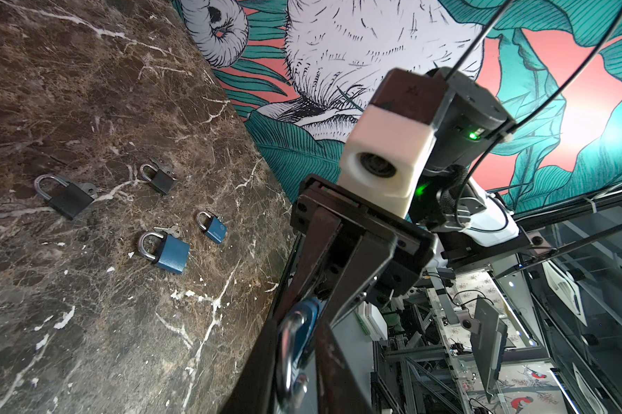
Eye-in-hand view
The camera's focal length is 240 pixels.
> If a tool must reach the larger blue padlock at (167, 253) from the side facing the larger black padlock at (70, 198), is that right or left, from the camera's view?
left
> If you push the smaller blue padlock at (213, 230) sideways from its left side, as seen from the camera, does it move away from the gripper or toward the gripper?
toward the gripper
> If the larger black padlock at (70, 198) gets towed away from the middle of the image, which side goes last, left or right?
right
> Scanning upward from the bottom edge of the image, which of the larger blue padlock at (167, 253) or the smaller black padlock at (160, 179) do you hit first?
the larger blue padlock
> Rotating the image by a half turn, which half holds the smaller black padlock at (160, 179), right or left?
right
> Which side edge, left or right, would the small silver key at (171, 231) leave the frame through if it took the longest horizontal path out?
right
